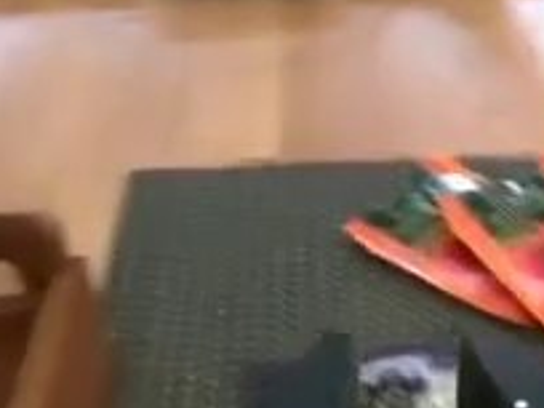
Which is at less depth: the point at (404,329) or the point at (81,390)?
the point at (81,390)
Give me the range from the camera to the point at (25,134).
16 inches
Along the viewing direction, how far away is the point at (220,44)?
18 inches
Is the point at (81,177) less than 20 inches from the camera? Write 1 for yes and 0 for no.
1
Which one is closer up, the point at (201,81) or the point at (209,310)?
the point at (209,310)
